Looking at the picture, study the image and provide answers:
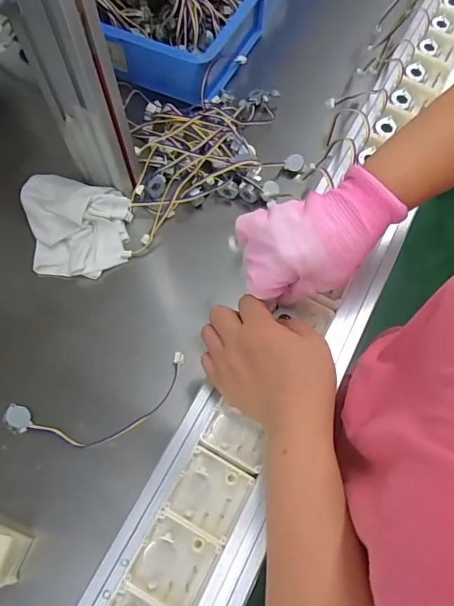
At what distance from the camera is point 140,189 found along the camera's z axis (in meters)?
0.595

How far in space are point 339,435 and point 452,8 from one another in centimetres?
58.0

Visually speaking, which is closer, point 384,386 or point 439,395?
point 439,395

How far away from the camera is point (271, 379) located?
300 mm

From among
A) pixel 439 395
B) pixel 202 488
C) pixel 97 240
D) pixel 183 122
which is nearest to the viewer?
pixel 439 395

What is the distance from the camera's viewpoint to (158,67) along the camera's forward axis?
66.3 centimetres

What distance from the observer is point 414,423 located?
0.238 m

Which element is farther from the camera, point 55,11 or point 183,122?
point 183,122

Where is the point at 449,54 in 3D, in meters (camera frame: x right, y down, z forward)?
(0.273, -0.304, 0.525)

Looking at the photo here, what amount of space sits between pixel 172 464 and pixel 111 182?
1.277 feet

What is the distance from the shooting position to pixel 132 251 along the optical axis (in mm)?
571

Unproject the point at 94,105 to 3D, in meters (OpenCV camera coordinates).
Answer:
(-0.145, -0.216, 0.469)

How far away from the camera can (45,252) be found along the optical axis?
564mm

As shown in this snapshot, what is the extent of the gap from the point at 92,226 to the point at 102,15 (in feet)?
1.132

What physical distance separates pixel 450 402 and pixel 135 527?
0.240 meters

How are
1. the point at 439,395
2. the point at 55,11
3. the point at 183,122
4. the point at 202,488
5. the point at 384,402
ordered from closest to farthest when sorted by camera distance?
the point at 439,395 < the point at 384,402 < the point at 202,488 < the point at 55,11 < the point at 183,122

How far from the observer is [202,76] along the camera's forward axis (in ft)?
2.048

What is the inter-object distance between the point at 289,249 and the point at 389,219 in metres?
0.078

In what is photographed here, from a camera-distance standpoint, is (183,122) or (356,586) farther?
(183,122)

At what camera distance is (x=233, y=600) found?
302mm

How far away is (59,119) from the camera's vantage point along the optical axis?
514mm

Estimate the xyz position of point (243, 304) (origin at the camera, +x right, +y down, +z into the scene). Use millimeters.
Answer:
(13, 1, 341)

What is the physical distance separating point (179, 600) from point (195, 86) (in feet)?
2.099
